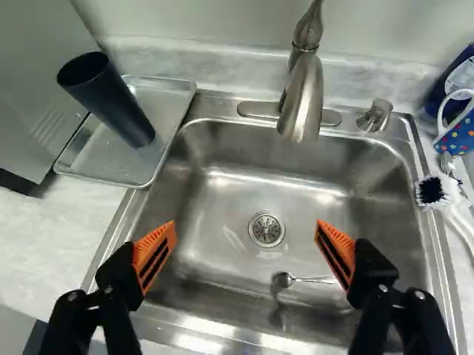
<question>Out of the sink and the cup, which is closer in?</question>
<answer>cup</answer>
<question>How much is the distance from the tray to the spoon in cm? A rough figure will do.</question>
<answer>53</answer>
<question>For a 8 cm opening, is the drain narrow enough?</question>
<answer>no</answer>
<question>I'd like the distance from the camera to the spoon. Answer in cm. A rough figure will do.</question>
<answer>49</answer>
